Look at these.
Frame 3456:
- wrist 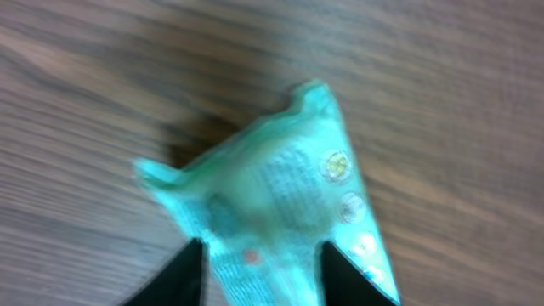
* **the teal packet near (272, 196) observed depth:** 4.1 inches.
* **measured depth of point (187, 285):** 2.7 inches.
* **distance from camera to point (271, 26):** 4.2 inches.
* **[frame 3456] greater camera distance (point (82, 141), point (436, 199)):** Point (436, 199).
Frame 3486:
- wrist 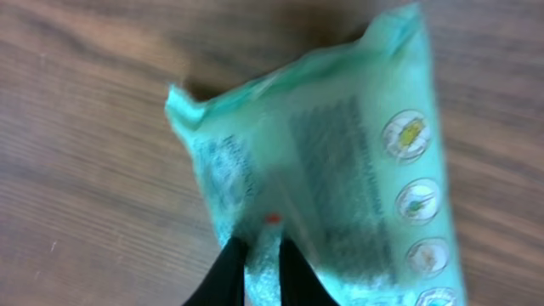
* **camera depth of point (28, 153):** 4.9 inches.
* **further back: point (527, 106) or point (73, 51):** Point (73, 51).
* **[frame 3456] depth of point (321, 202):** 4.4 inches.
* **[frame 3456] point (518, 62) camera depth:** 4.7 inches.
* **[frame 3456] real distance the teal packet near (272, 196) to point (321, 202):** 0.8 inches.
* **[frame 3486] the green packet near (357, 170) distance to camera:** 3.3 inches.
